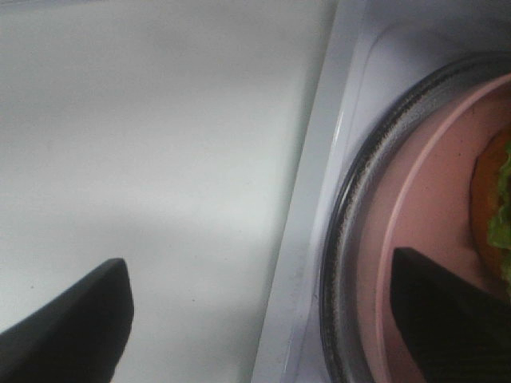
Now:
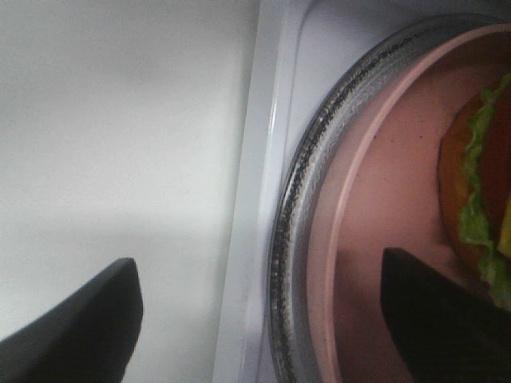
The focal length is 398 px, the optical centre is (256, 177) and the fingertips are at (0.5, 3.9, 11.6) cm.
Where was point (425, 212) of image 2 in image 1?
[455, 221]
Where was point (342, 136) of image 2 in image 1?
[395, 147]
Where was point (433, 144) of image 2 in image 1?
[469, 162]
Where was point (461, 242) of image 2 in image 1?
[489, 246]
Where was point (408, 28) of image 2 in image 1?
[459, 61]
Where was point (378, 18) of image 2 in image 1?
[434, 49]
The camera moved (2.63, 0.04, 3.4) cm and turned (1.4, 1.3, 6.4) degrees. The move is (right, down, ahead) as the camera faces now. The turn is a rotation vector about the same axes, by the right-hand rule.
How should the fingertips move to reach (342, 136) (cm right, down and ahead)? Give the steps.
Match in image 1: (395, 147)
Lens distortion: small
With the camera's turn undone = (395, 147) rotated by (-1.4, -1.3, -6.4) degrees = (381, 142)
Disparity in x = 381 - 342 = 39 px
Pixels from centre = 381 - 256 = 125 px
Depth = (focal length × move right - pixels from centre × move ahead) / disparity = (398 × 2.63 - 125 × 3.4) / 39 = (1046.74 - 425) / 39 = 621.74 / 39 = 15.9 cm
Right of the camera = (x - centre x) × depth / focal length = (342 - 256) × 15.9 / 398 = 3.4 cm
Down from the camera = (y - centre y) × depth / focal length = (136 - 177) × 15.9 / 398 = -1.6 cm
Offset = (right, down, depth) - fingertips = (3.4, -1.6, 15.9) - (0.5, 3.9, 11.6) = (2.9, -5.5, 4.3) cm
Would closing now pinch that exact spot? no
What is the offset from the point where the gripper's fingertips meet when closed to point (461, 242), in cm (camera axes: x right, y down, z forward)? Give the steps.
Match in image 1: (489, 246)
Lens distortion: small, but the parallax is too slight for a reliable depth
Estimated depth ≈ 18.0 cm
Right of the camera = (x - centre x) × depth / focal length = (461 - 256) × 18.0 / 398 = 9.3 cm
Down from the camera = (y - centre y) × depth / focal length = (242 - 177) × 18.0 / 398 = 2.9 cm
Offset = (right, down, depth) - fingertips = (9.3, 2.9, 18.0) - (0.5, 3.9, 11.6) = (8.8, -1.0, 6.4) cm
Would closing now pinch that exact spot? no
